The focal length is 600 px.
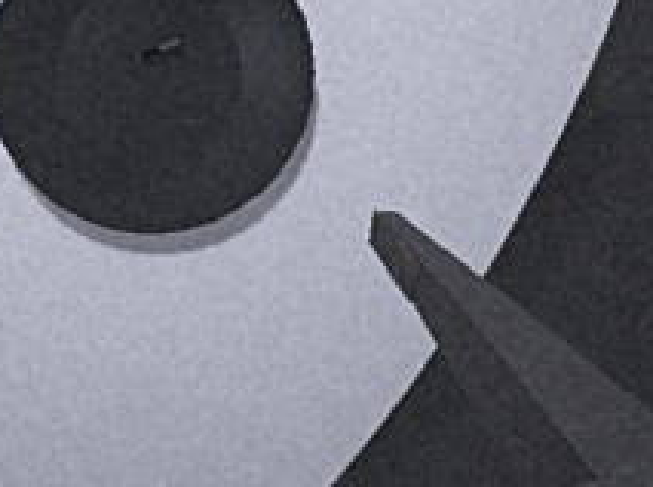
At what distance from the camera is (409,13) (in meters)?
0.444

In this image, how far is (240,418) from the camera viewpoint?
0.590 meters

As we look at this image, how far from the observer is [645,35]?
151.3 cm

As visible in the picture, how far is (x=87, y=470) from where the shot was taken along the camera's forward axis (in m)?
0.587

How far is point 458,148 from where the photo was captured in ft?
1.667

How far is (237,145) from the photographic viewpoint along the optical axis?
448 millimetres

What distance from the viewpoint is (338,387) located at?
599mm

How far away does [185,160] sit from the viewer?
448mm

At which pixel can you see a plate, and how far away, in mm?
(160, 108), 425 mm
